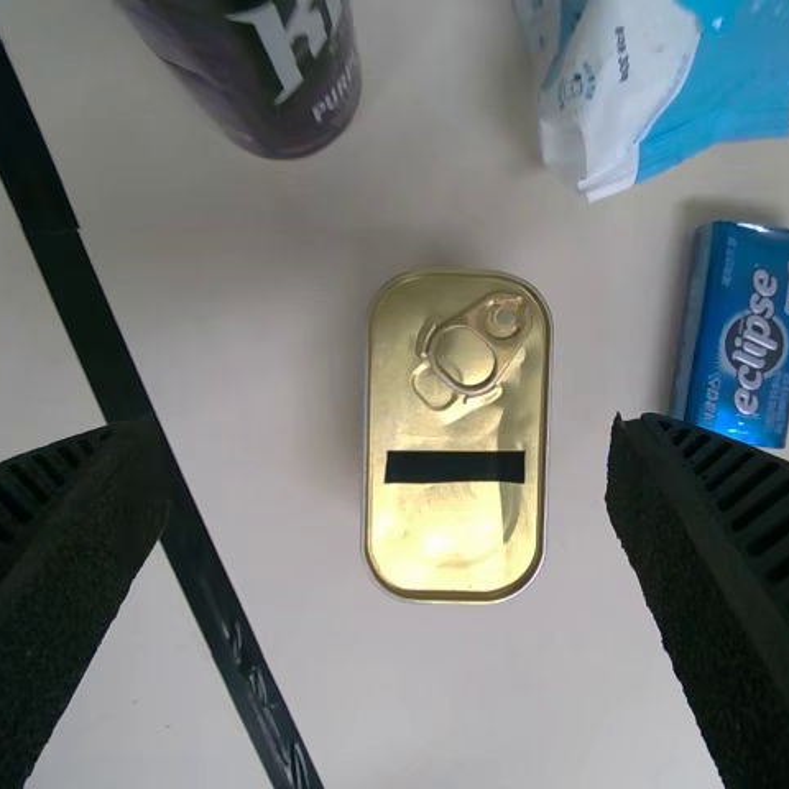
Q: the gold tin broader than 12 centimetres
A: no
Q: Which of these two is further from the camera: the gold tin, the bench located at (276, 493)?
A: the bench
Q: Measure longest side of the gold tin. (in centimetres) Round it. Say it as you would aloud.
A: ten centimetres
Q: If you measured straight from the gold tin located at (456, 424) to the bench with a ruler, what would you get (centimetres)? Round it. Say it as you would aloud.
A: nine centimetres
